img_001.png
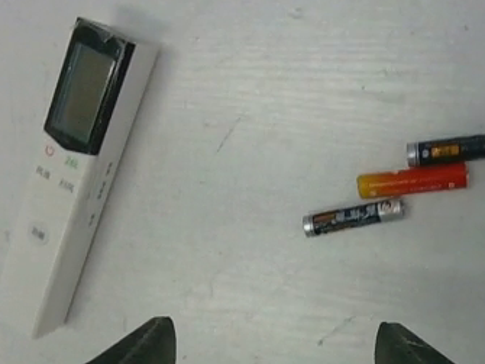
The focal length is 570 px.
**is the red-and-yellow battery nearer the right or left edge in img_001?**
right

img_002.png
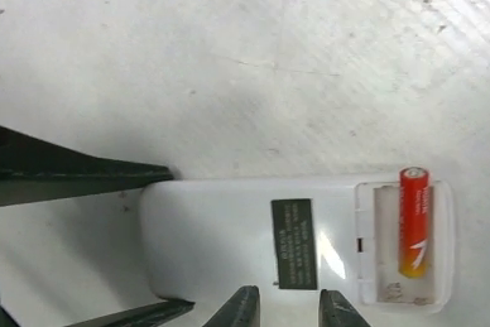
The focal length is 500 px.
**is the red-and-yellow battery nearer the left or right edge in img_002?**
right

